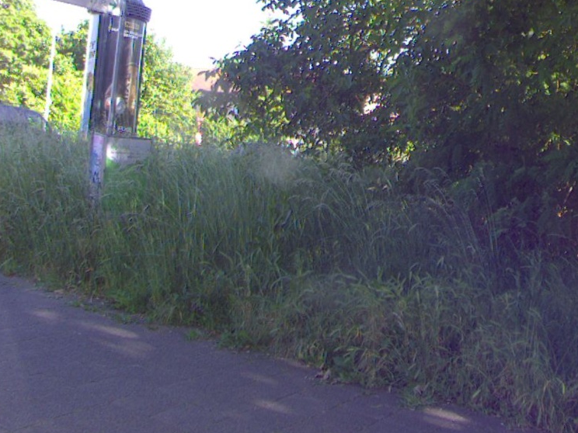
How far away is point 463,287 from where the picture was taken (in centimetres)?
610

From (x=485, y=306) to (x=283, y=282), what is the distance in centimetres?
172

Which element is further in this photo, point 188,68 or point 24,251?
point 188,68

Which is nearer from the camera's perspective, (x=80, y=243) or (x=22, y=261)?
(x=80, y=243)

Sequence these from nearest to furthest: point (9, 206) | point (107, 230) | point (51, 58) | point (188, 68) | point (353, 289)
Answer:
point (353, 289)
point (107, 230)
point (9, 206)
point (51, 58)
point (188, 68)

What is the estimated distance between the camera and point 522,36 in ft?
23.7

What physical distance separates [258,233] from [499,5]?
10.1 ft

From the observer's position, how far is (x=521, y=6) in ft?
23.5

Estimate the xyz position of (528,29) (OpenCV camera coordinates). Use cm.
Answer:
(236, -177, 727)

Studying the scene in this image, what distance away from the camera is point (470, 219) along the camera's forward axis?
8498 millimetres

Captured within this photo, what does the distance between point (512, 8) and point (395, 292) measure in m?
3.10

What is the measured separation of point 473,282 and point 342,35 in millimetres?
4391

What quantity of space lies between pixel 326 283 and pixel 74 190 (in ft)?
11.4

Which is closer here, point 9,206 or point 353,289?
point 353,289

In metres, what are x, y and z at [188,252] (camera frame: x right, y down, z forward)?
(-0.83, 0.28, 6.56)

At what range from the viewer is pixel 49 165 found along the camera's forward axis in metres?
9.64

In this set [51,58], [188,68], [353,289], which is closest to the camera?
[353,289]

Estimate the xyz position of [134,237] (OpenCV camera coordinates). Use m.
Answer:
(-1.39, 0.17, 7.20)

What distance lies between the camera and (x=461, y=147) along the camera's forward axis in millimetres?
7792

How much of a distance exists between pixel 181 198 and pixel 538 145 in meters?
5.16

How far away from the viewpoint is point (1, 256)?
7.61 meters

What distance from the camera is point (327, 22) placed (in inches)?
385

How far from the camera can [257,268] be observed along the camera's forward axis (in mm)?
6505
